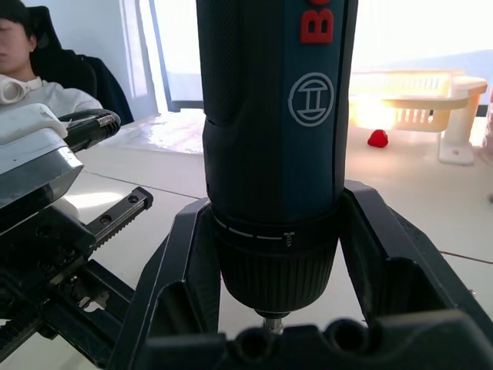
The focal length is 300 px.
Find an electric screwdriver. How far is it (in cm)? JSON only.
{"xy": [276, 57], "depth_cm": 6.2}
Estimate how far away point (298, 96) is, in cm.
6.5
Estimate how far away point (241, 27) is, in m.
0.061
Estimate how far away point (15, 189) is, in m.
0.086
